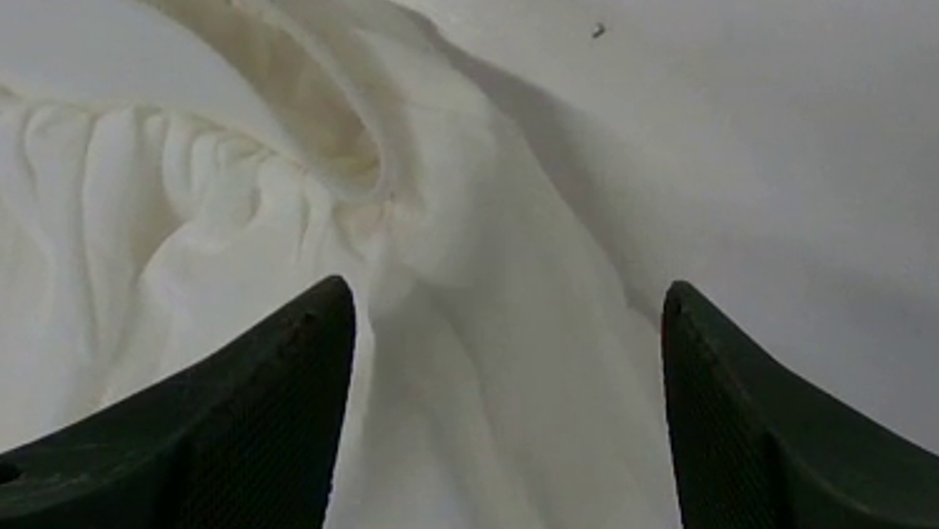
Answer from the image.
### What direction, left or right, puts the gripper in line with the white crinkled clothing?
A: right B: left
B: left

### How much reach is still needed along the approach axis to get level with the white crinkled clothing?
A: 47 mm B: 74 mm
A: 47 mm

